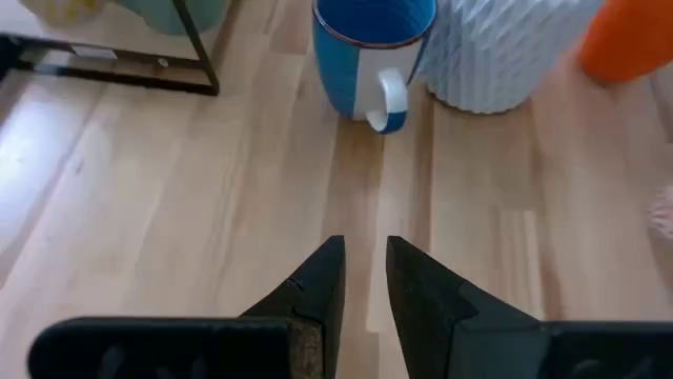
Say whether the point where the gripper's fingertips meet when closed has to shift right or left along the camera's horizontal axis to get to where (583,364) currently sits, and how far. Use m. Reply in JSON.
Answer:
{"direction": "right", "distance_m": 0.017}

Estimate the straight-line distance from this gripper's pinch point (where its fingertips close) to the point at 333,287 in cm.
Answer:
4.0

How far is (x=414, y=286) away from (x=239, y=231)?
8.51 inches

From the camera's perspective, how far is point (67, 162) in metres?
0.287

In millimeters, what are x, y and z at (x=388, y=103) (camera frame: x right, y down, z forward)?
(34, -60, 232)

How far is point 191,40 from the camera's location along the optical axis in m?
0.259

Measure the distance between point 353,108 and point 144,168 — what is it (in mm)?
184

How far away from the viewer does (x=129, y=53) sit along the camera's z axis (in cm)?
28.2

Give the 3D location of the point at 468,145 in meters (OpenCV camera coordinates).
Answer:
(0.118, -0.042, 0.309)

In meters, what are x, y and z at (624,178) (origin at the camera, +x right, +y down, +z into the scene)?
(0.255, -0.013, 0.301)

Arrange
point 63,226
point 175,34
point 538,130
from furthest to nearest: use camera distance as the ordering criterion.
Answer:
point 538,130, point 175,34, point 63,226

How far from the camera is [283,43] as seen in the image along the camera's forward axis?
350mm

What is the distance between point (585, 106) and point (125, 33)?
0.430m

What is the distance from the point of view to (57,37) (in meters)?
0.283

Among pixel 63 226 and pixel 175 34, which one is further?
pixel 175 34

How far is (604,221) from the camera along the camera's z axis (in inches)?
11.19

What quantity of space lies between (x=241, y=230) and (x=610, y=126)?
35.5 centimetres

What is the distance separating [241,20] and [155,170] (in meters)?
0.187

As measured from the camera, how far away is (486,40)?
9.66 inches

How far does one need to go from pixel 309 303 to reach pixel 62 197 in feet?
1.000

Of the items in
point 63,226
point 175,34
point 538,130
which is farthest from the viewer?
point 538,130

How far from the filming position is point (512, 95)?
29.5cm

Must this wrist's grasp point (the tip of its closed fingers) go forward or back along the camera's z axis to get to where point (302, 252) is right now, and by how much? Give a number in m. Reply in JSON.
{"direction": "forward", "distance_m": 0.155}

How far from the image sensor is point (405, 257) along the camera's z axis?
0.287 ft

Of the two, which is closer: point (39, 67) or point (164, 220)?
point (164, 220)

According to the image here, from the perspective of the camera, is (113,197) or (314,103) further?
(314,103)

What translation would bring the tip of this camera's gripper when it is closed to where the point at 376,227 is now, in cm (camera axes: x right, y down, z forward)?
(2.1, 0.9, 16.6)
